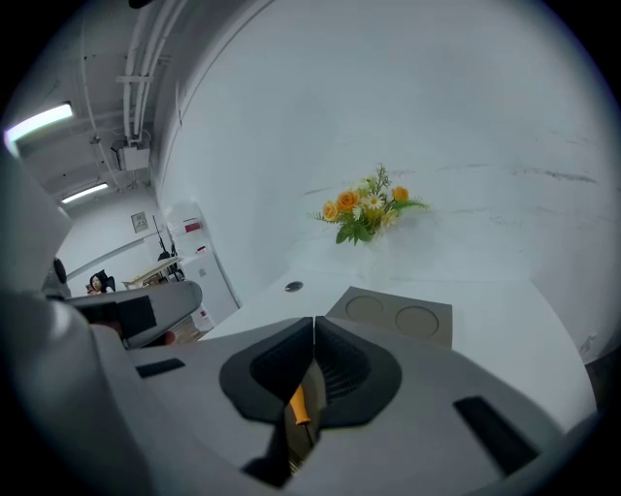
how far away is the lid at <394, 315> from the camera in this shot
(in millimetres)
approximately 240 mm

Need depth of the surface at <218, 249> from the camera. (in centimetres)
approximately 103.4 cm

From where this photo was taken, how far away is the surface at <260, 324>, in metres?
approximately 0.356 m

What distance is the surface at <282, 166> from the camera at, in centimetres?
approximately 46.4 cm

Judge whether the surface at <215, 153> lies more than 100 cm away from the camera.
no

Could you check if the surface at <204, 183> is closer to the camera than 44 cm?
no

